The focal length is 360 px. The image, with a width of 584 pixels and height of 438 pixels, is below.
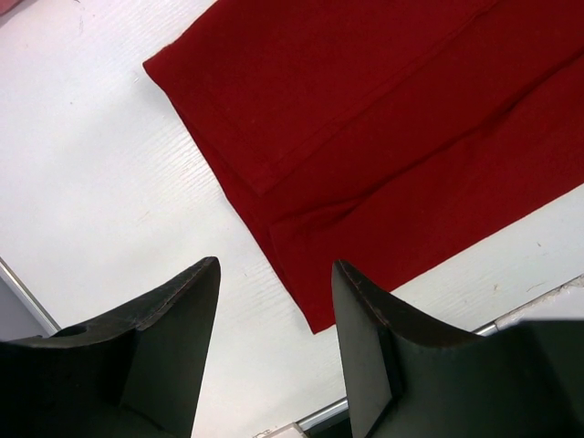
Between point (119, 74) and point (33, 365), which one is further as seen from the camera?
point (119, 74)

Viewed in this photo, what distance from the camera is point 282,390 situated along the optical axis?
0.33 m

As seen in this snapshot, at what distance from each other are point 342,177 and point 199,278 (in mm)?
180

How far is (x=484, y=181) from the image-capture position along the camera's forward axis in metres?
0.27

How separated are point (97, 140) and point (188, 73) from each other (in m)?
0.09

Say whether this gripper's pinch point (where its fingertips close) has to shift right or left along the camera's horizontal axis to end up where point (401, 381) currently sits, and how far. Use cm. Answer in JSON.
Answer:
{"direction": "right", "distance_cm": 2.6}

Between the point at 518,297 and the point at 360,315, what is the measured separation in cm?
26.6

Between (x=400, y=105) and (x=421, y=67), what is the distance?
29mm

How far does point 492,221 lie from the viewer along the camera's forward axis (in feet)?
0.91

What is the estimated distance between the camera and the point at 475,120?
0.26m

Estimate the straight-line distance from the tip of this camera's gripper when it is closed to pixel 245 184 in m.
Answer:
0.15

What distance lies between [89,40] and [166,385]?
28.1 cm

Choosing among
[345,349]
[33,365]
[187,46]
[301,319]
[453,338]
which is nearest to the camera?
[33,365]

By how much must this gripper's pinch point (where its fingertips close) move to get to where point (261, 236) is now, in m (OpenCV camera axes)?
(-0.016, -0.007, 0.144)

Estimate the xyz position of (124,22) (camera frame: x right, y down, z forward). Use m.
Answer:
(-0.122, -0.151, 0.263)

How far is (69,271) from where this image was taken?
1.034 ft

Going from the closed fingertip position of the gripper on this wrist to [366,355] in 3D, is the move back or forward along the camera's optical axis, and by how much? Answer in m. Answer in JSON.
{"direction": "back", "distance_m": 0.058}

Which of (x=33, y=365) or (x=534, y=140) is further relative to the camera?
(x=534, y=140)

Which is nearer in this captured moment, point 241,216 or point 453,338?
point 453,338

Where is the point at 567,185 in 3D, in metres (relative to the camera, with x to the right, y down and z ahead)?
(0.213, -0.030, 0.269)

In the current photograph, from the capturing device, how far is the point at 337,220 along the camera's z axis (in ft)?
0.93

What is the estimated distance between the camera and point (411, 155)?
0.27 metres

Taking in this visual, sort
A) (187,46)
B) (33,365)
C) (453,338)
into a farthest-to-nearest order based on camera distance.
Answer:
(187,46) → (453,338) → (33,365)

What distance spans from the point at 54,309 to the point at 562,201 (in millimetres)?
442

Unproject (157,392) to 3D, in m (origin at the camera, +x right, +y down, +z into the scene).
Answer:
(-0.030, 0.039, 0.082)

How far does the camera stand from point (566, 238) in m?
0.28

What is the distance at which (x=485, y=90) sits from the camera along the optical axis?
25.7 cm
